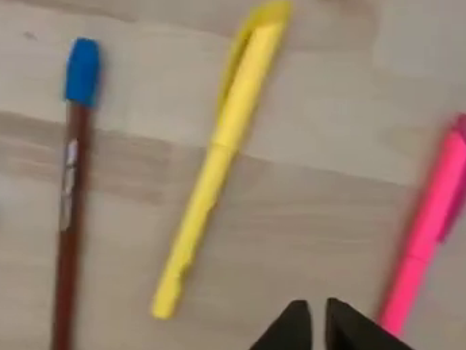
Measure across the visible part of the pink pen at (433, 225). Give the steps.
Physical span ≈ 1.7 cm
Opposite edges: (412, 217), (449, 232)
Apparent span = √((449 − 412)² + (232 − 217)²) = 40 px
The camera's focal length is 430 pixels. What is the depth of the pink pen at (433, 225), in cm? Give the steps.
Distance from the camera = focal length × physical span ÷ apparent span = 430 × 1.7 ÷ 40 = 18.3 cm
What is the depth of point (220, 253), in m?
0.189
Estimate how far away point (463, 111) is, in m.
0.195
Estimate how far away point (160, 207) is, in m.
0.185
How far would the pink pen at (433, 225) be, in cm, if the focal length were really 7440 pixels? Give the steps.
Distance from the camera = focal length × physical span ÷ apparent span = 7440 × 1.7 ÷ 40 = 316.2 cm
